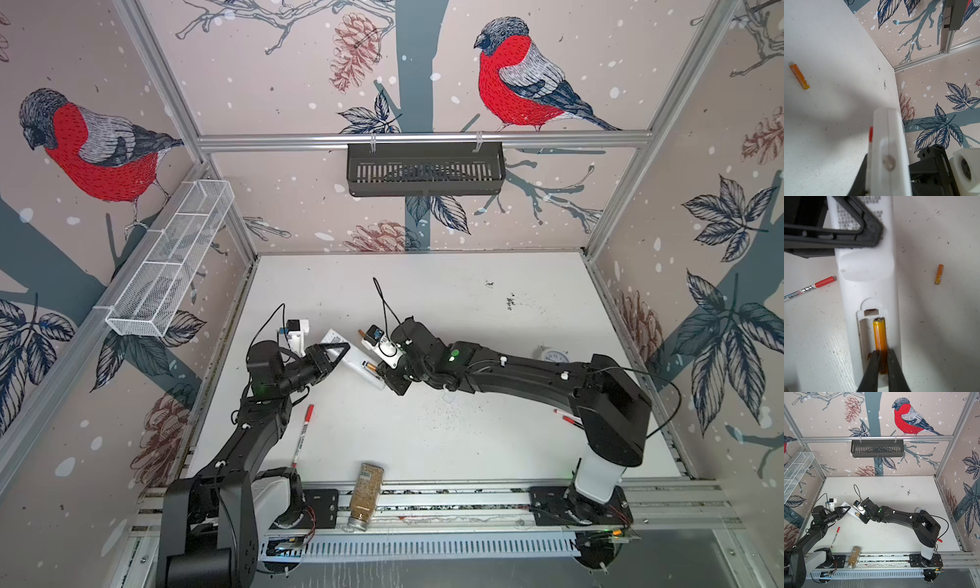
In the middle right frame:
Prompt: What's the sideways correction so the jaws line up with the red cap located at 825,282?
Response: Left: 12.7 centimetres

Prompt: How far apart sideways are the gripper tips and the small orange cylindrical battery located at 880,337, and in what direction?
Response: Left: 0.2 centimetres

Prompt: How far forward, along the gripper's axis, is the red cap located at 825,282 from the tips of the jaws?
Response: About 16.9 centimetres

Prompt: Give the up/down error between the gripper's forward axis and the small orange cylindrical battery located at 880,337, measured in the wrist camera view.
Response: Up: 1.6 centimetres

